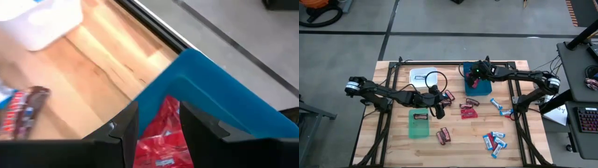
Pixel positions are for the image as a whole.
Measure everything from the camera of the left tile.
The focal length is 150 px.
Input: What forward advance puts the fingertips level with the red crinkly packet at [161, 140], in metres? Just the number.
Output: 0.079
